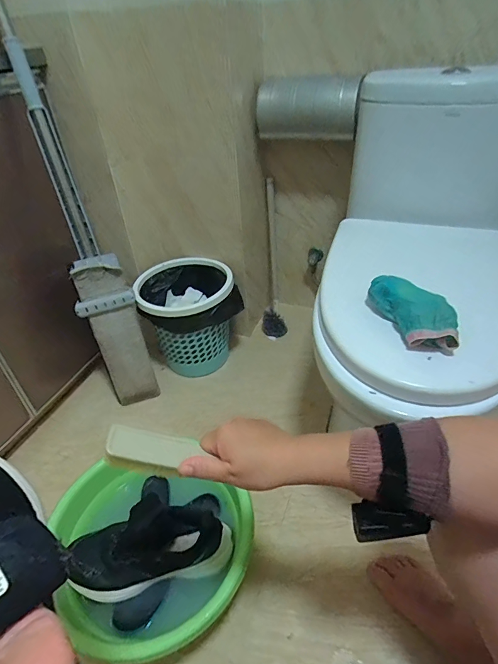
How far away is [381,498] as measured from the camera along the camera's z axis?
35.7 cm

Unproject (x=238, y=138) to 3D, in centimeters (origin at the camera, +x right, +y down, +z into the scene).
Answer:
(-2.5, -45.9, 90.3)

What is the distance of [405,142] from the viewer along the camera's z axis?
0.86 m

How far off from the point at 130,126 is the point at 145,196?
0.16 meters

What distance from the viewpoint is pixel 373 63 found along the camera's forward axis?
2.765 feet

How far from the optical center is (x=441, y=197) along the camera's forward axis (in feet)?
3.60

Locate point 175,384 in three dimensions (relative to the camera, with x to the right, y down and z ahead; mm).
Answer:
(-213, 151, 1095)

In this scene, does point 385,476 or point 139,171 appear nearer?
point 385,476

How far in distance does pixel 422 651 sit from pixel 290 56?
133.2 centimetres

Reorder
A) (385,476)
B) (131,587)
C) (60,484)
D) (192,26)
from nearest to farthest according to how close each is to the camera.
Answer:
(385,476) → (131,587) → (192,26) → (60,484)

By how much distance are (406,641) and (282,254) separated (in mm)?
961

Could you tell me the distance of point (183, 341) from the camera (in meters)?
1.02

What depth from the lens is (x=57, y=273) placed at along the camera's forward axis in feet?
2.88

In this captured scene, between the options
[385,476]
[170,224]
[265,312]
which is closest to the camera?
[385,476]

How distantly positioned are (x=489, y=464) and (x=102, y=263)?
2.718ft

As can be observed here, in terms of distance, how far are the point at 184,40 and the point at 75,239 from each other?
48.0 cm

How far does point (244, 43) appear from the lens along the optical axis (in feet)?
2.59

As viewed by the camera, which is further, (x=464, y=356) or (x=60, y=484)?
(x=464, y=356)

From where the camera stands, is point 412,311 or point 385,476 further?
point 412,311

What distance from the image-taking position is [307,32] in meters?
0.91

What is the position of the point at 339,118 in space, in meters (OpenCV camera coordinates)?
(0.208, -0.488, 0.869)

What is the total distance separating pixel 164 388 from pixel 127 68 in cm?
76.4

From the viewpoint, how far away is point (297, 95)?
0.89 meters
